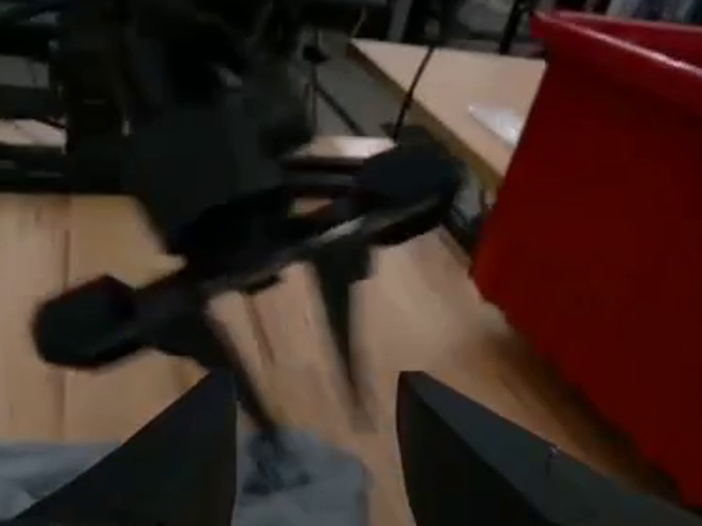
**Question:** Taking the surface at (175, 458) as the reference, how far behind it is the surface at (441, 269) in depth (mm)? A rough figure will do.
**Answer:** 536mm

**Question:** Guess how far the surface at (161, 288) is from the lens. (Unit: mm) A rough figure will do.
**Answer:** 247mm

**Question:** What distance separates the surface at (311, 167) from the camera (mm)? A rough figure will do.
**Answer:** 716mm

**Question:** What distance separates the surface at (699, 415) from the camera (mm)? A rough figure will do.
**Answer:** 364mm

